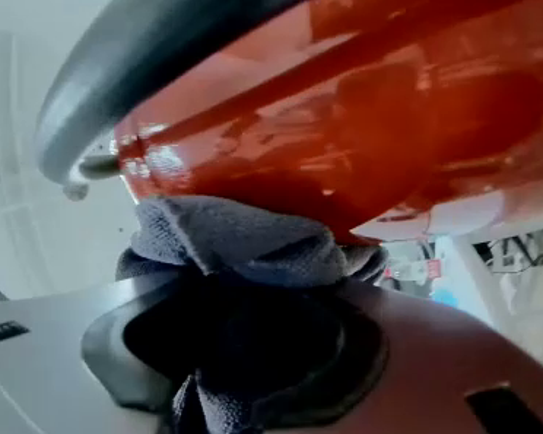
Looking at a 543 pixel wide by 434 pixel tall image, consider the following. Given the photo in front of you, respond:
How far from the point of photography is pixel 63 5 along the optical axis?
0.81 m

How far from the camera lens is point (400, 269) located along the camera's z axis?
29.68 inches

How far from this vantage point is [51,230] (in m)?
1.69

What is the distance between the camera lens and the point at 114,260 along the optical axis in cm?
240.8

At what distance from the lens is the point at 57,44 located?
123.8 centimetres

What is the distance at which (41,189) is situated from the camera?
5.070ft

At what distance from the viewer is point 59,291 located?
5.554 ft

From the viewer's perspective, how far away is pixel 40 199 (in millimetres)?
1542
